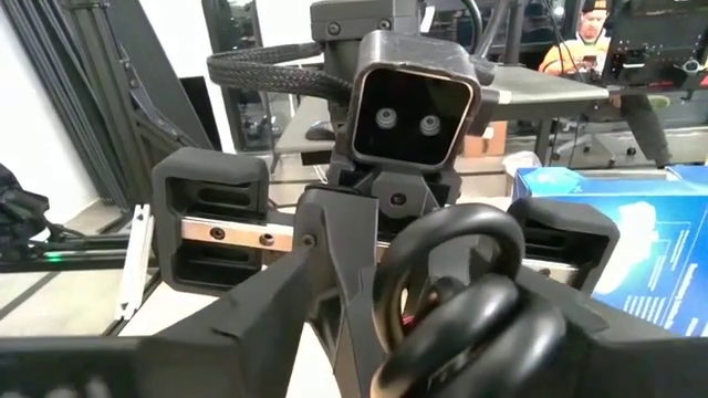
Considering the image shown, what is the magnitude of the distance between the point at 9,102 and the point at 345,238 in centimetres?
296.3

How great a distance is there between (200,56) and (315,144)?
2839 millimetres

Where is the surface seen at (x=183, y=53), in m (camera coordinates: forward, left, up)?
(3.026, 1.511, 1.237)

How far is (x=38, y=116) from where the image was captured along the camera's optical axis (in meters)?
2.288

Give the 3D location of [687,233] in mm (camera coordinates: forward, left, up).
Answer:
(311, -287, -31)

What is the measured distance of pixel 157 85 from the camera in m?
2.697

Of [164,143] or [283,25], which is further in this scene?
[283,25]

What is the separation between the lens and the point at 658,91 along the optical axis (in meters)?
1.804

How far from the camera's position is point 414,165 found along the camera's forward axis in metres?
0.140

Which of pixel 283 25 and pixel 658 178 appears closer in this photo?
pixel 658 178

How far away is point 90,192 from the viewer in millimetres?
2643

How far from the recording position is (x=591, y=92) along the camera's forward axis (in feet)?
2.676

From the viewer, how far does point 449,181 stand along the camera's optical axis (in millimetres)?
141

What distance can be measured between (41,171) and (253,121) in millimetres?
1606

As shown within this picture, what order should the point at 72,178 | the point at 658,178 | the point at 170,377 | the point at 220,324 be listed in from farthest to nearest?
the point at 72,178, the point at 658,178, the point at 220,324, the point at 170,377

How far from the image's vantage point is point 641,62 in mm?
1718

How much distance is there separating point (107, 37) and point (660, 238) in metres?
0.614

